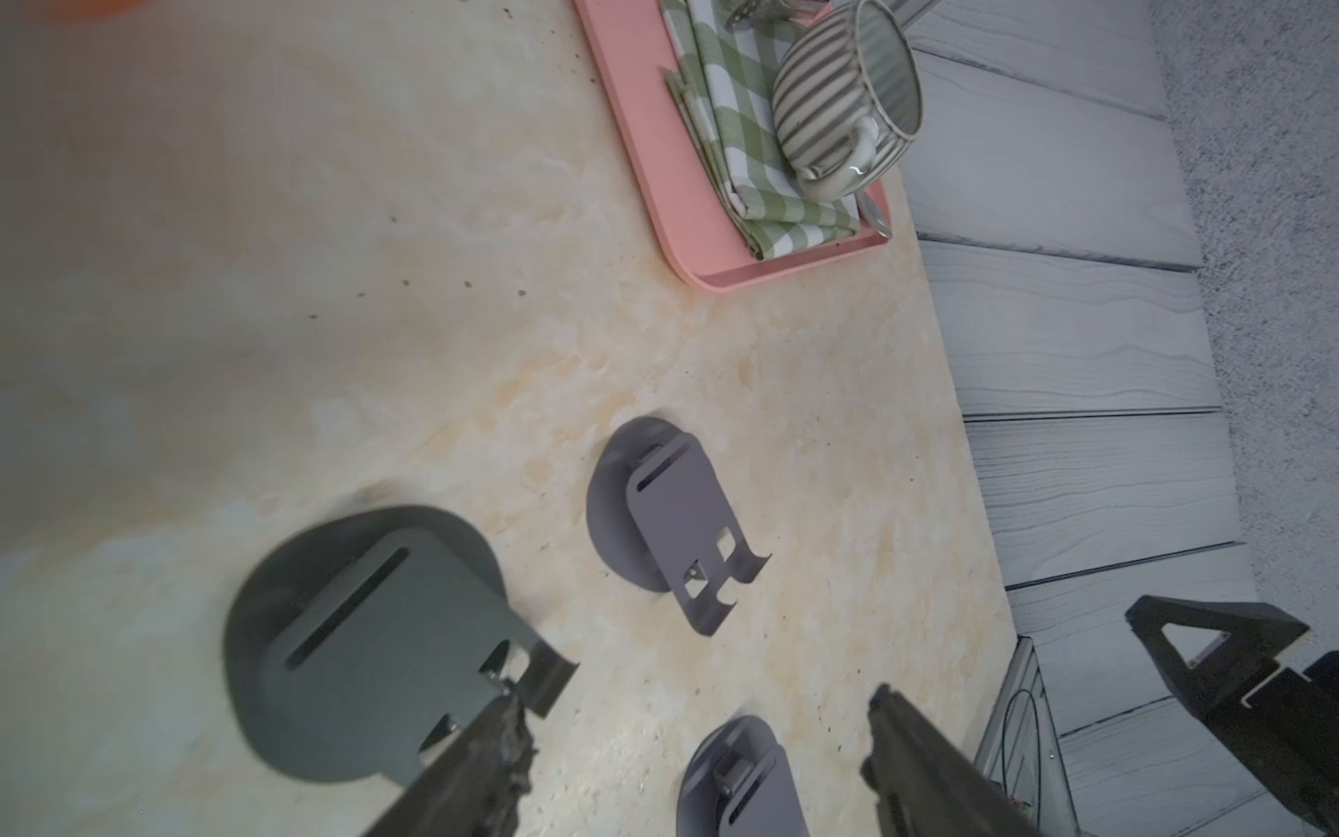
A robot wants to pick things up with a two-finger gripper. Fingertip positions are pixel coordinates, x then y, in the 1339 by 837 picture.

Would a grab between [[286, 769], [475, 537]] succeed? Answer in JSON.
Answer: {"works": true}

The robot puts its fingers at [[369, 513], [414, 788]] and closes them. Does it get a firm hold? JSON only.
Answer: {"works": true}

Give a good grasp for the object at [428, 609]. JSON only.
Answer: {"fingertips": [[319, 791], [506, 564]]}

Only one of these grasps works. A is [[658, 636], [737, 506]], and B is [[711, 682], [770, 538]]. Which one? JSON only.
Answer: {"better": "A", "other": "slips"}

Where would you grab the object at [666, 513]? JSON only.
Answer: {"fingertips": [[643, 613], [724, 483]]}

